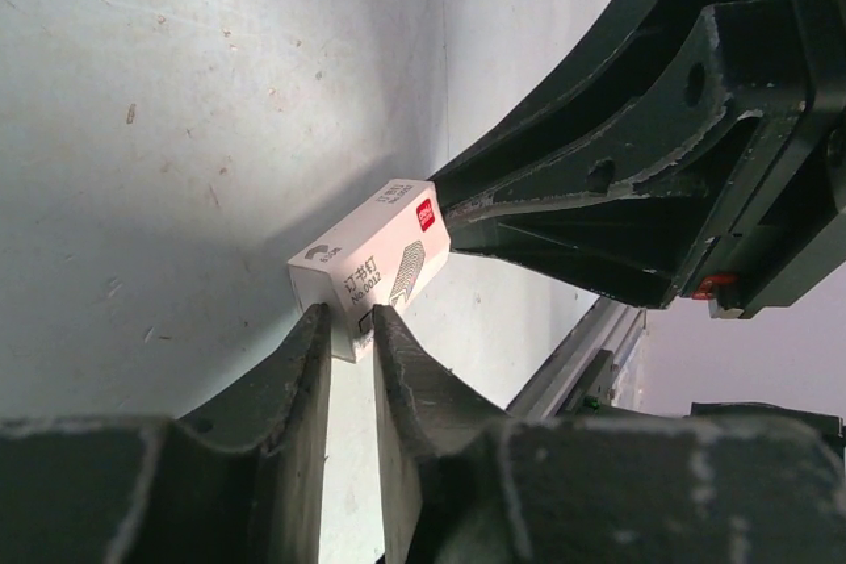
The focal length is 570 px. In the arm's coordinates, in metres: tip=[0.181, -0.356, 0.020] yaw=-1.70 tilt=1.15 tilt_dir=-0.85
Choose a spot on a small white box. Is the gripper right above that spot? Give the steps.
Small white box: pixel (367, 267)
Spot straight below the gripper: (350, 317)
Gap right in the image ≈ 0.003 m
Gap up in the image ≈ 0.014 m
Image right, in the arm's axes = (cos(yaw), sin(yaw)) = (cos(-1.70), sin(-1.70)) = (-0.129, -0.992)
Image up, in the arm's axes = (-sin(yaw), cos(yaw)) = (0.992, -0.129)
Move = gap right * image right + gap up * image up = 0.003 * (-0.129, -0.992) + 0.014 * (0.992, -0.129) = (0.014, -0.005) m
Target = tip + move = (0.181, -0.356) + (0.014, -0.005) = (0.195, -0.361) m
Distance to move = sqrt(0.014^2 + (-0.005)^2) = 0.015 m
Lined up (within 0.02 m)? 0.015 < 0.02, so yes
